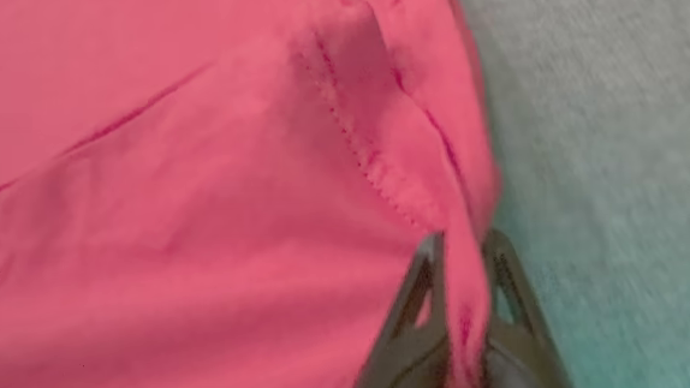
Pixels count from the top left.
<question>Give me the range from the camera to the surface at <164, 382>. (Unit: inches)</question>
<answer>4.8 inches</answer>
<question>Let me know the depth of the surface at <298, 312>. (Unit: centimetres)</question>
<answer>11.6 centimetres</answer>
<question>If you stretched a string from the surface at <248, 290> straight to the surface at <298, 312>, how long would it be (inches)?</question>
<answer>0.4 inches</answer>
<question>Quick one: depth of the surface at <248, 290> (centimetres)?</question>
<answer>11.9 centimetres</answer>
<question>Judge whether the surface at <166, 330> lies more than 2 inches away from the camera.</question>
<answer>Yes</answer>
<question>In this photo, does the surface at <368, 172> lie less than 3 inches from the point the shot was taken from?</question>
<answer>No</answer>
